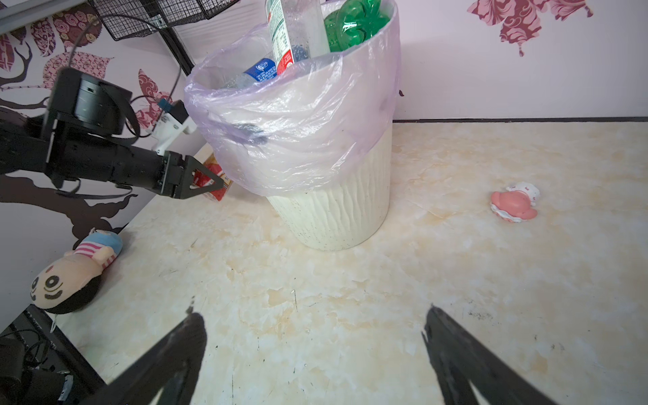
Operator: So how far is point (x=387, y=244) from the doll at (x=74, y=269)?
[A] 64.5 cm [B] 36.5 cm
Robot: A
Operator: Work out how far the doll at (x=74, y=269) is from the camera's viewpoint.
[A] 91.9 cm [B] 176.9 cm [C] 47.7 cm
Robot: C
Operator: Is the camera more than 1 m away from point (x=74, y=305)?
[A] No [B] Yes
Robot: A
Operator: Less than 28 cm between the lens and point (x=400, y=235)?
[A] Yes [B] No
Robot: B
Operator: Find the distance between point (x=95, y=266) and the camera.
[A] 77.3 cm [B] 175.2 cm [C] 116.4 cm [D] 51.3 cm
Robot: D
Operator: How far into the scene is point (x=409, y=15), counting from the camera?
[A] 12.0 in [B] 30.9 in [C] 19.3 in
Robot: C
